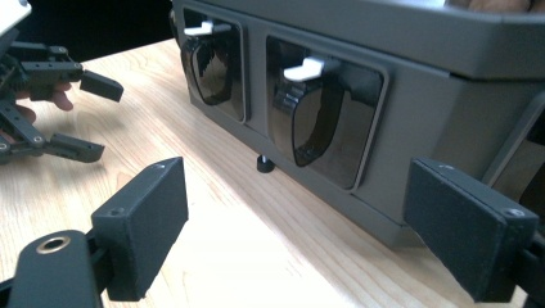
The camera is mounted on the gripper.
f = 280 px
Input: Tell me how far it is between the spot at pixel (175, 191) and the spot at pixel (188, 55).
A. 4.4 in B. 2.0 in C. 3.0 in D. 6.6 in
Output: D.
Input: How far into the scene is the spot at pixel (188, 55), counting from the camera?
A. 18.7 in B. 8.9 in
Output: B.
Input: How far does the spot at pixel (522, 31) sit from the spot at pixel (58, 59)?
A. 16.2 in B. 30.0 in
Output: A.
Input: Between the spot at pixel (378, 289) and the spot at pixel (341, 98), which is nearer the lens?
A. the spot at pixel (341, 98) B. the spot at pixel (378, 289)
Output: A.
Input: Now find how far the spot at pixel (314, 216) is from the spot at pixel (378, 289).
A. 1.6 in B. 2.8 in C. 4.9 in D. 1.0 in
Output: B.
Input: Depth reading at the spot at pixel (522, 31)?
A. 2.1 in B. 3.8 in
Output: B.
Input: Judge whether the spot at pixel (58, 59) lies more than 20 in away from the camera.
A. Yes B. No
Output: B.
